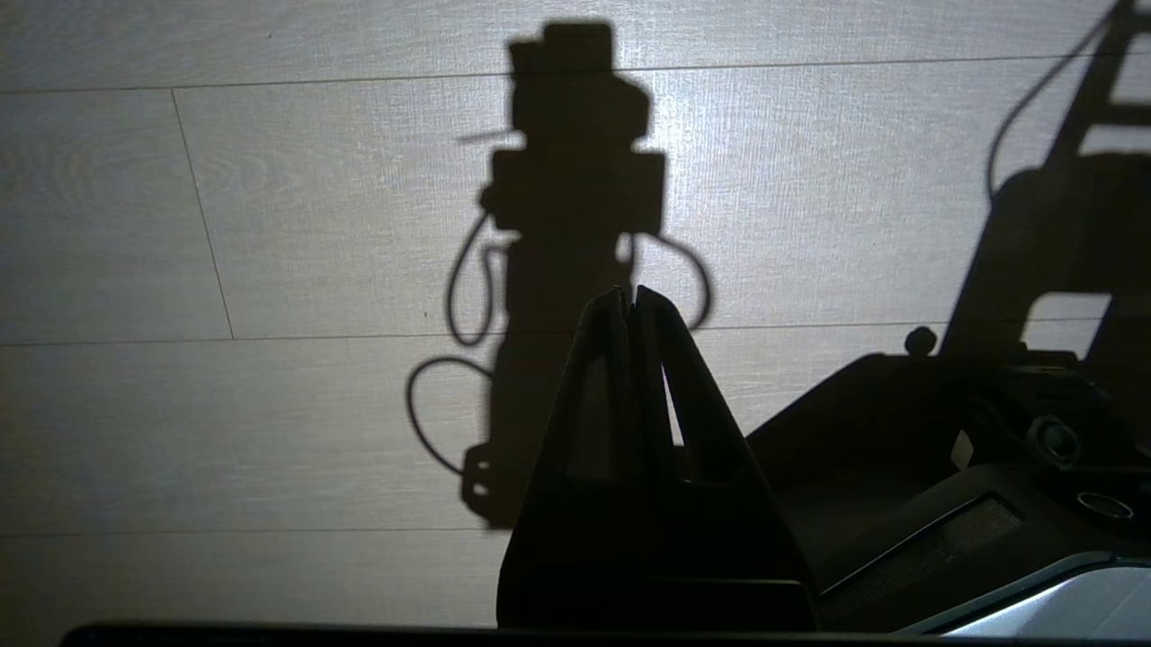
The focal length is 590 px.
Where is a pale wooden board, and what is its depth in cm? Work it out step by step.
Location: (105, 254)
Opposite edges: (107, 93), (114, 340)
Span in the image = √((114 − 107)² + (340 − 93)²) = 247 px
Real span ≈ 20.0 cm
Depth = focal length × real span / span in the image = 590 × 20.0 / 247 = 47.8 cm
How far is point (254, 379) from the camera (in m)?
0.502
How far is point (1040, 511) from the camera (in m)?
0.282
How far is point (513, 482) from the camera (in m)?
0.534
